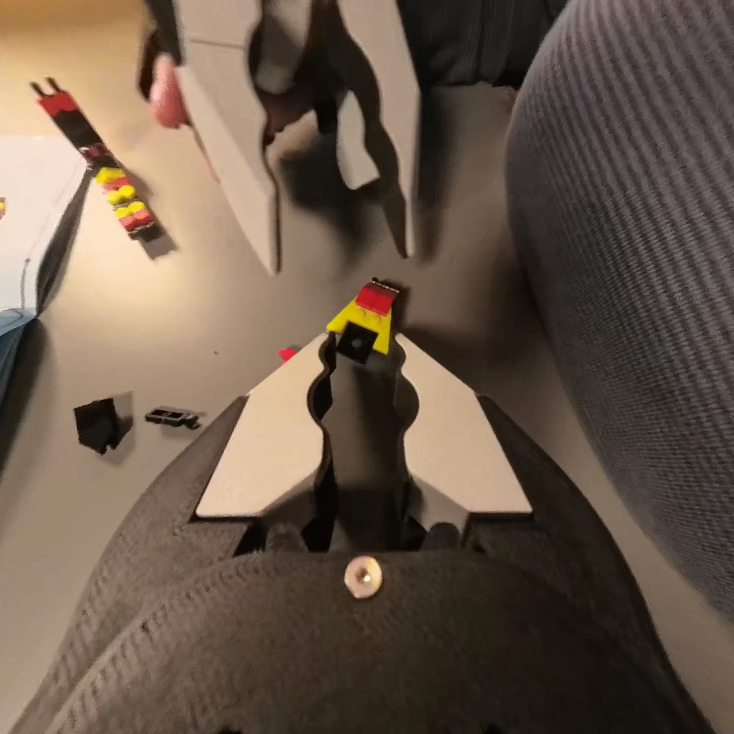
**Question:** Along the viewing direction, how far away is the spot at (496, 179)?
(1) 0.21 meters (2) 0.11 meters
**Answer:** 1

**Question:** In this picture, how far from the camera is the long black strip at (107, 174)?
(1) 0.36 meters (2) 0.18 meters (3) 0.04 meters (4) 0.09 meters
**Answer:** 2

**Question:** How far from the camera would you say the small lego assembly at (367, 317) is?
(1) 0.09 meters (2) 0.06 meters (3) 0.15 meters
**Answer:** 3

